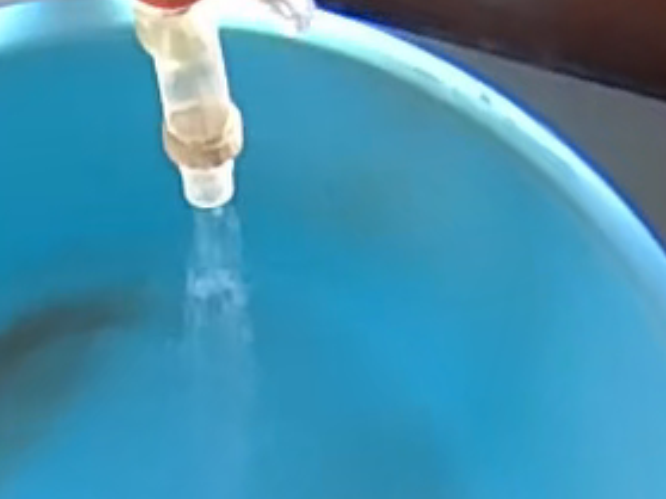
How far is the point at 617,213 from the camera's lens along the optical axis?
50.0cm

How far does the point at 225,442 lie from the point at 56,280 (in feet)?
0.307

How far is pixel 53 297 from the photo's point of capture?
0.590 meters

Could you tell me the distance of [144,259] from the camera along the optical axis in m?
0.597

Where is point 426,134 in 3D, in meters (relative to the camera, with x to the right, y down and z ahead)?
(0.032, -0.040, 0.520)

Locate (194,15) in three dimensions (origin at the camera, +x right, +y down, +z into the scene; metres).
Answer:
(-0.041, -0.069, 0.434)

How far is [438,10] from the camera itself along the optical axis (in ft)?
1.802

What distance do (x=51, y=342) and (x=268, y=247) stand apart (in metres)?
0.098

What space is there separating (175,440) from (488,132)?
0.617 feet

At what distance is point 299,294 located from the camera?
0.575 meters

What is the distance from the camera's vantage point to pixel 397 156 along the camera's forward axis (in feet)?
1.740

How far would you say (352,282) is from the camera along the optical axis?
1.858 ft

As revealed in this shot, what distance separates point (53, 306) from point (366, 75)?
166 millimetres

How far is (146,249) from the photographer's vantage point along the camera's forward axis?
596 mm

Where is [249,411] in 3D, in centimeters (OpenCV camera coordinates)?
(-3.3, 6.4, 59.3)

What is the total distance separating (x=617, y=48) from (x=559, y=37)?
0.021m

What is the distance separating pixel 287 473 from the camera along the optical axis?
1.956ft

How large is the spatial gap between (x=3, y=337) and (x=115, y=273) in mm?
52
